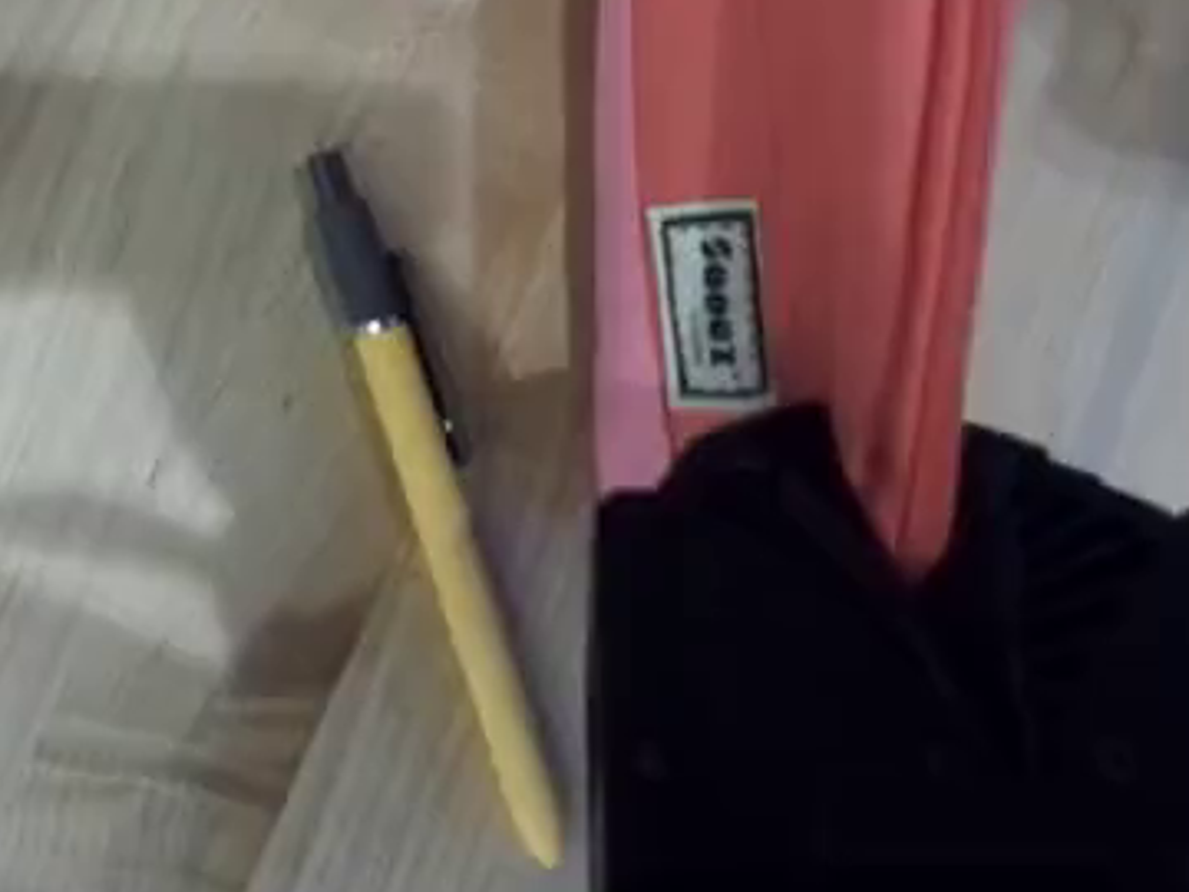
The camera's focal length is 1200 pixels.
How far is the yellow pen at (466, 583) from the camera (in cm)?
23.7
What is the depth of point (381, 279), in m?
0.222
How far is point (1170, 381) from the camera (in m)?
0.307
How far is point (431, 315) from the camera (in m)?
0.234
